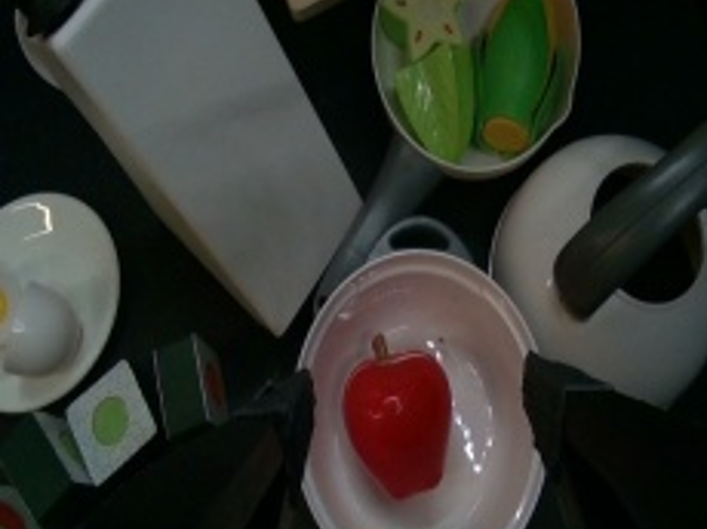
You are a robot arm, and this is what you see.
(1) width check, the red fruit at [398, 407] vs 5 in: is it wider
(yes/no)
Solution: No.
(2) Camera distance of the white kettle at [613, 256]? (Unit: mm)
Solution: Approx. 186 mm.
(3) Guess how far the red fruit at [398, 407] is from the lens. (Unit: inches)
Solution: Approx. 8.7 in.
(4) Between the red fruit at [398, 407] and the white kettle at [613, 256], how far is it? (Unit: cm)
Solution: Approx. 10.2 cm.
